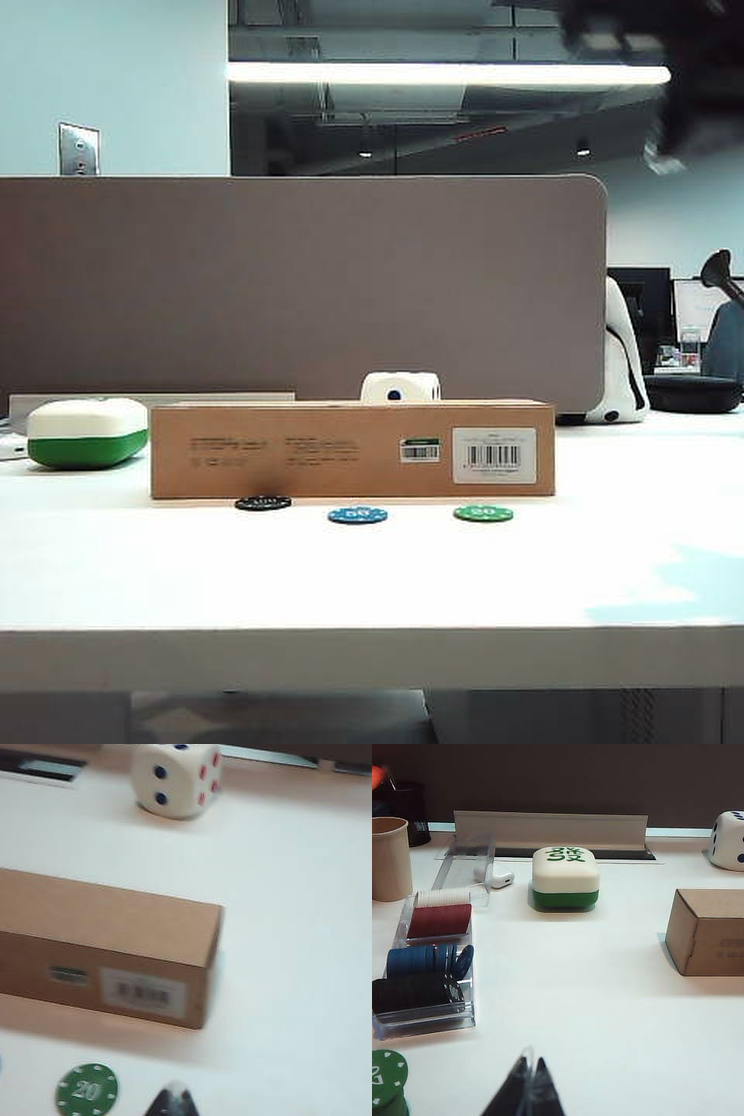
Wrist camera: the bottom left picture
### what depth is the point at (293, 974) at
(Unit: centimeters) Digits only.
39.2

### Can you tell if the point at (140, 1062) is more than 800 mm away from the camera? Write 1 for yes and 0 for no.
0

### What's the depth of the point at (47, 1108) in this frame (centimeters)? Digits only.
31.0

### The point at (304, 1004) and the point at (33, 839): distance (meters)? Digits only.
0.328

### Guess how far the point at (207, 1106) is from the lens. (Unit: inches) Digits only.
12.3

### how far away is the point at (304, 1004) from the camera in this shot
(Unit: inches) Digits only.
14.6

